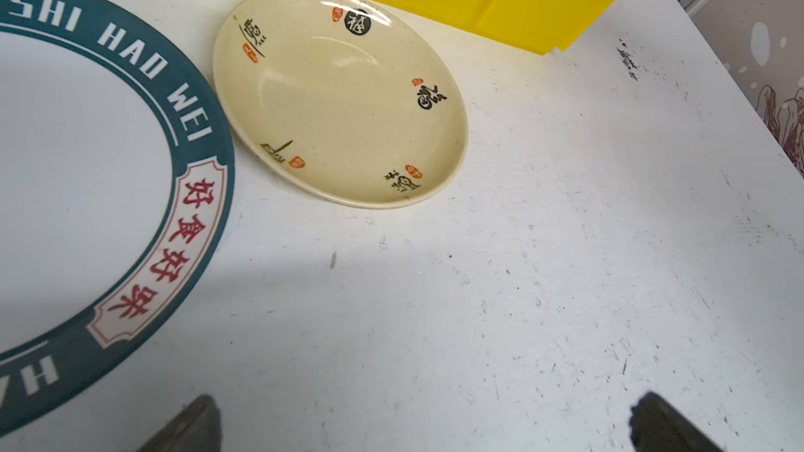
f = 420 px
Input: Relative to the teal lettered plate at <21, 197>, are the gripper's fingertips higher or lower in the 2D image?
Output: lower
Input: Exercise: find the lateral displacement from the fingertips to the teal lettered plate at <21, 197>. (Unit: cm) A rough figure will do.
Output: 15 cm to the left
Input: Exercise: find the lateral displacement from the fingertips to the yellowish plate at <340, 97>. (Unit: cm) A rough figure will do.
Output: 5 cm to the left
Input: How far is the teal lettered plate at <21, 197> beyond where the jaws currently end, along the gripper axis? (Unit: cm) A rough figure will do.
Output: 8 cm
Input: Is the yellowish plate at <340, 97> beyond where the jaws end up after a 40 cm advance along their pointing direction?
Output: no
